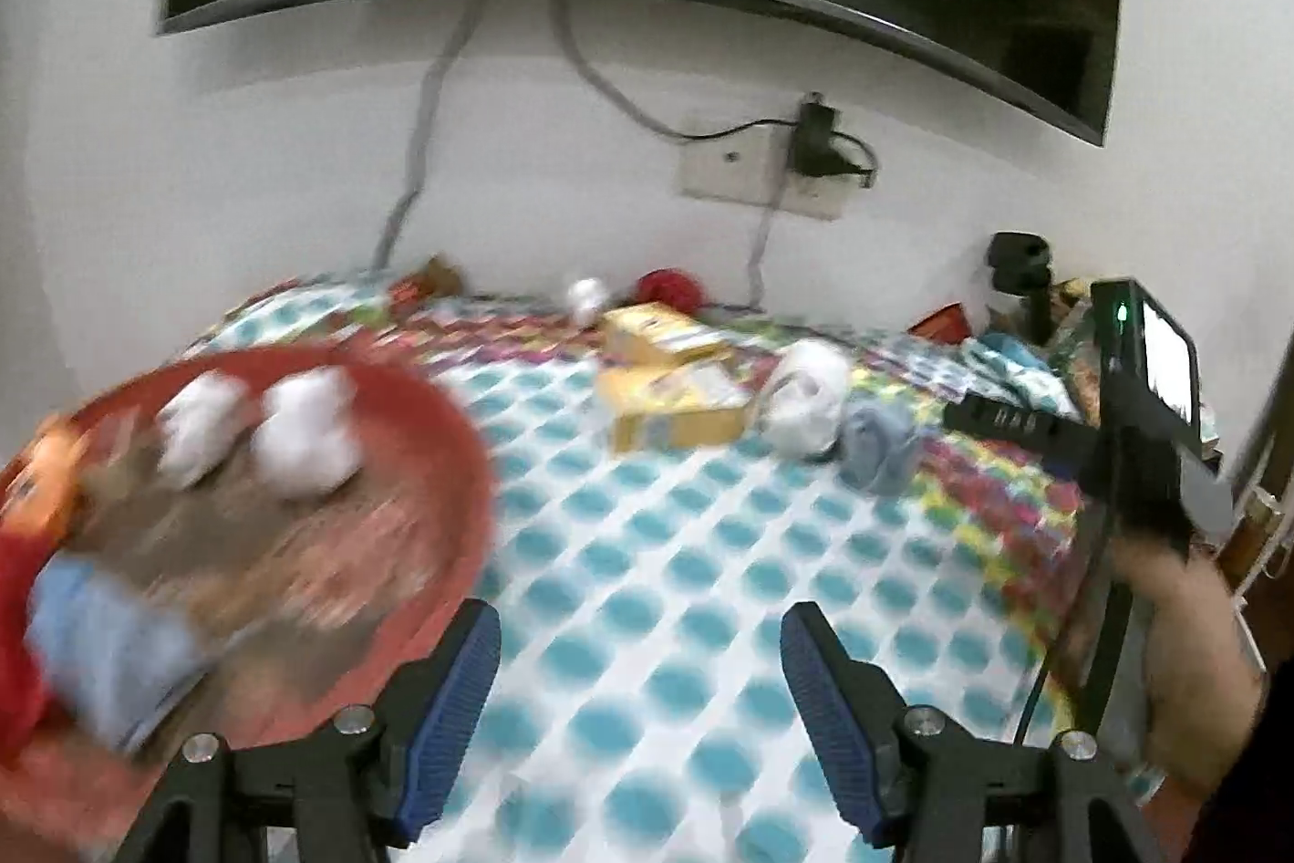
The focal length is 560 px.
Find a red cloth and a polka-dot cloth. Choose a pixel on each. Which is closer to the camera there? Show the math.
Red cloth: at (670, 286), depth: about 46.3 cm
Polka-dot cloth: at (639, 826), depth: about 15.3 cm
Depths: 15.3 < 46.3
Closer: polka-dot cloth
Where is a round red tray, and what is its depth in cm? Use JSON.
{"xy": [411, 422], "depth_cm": 30.3}
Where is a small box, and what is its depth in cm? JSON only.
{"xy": [659, 406], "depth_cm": 32.2}
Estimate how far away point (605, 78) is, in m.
0.428
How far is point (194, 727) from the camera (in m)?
0.141
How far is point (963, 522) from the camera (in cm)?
31.1
